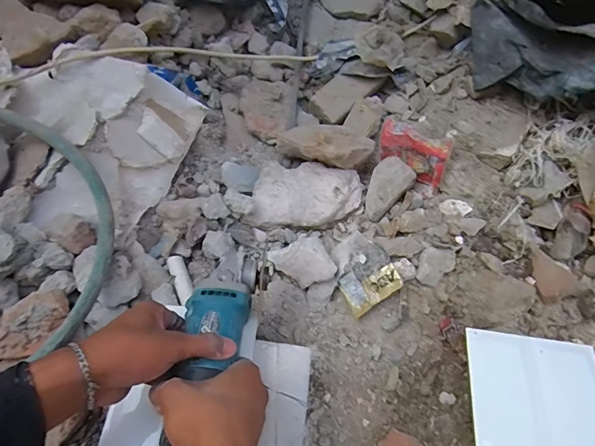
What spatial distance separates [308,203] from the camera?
1.883ft

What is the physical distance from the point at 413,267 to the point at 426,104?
0.289 metres

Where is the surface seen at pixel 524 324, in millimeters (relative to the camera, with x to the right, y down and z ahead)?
(294, 132, 499)

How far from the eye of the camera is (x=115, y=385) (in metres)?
0.326

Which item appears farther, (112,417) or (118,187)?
(118,187)

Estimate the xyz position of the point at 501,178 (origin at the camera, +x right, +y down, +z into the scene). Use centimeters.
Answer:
(27.7, -6.1, 52.1)

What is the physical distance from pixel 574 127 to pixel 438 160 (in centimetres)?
18.2

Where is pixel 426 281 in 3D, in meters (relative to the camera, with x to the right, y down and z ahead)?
(0.172, 0.078, 0.514)

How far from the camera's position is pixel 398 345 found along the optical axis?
513 mm

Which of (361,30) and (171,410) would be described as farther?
(361,30)

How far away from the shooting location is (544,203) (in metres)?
0.511

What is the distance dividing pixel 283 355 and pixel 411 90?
477 millimetres

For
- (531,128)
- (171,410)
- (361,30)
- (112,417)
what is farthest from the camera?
(361,30)

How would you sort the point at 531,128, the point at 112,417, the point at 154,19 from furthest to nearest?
1. the point at 154,19
2. the point at 531,128
3. the point at 112,417

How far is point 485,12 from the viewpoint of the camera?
22.35 inches

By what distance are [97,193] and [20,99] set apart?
208mm

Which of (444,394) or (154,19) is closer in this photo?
(444,394)

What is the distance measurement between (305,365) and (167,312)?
0.567 feet

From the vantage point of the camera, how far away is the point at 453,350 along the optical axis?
0.509 m

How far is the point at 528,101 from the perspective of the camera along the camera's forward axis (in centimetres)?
56.4

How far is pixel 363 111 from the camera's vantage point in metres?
0.614

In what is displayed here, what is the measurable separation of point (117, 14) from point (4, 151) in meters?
0.267

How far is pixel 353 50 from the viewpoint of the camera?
2.173 ft
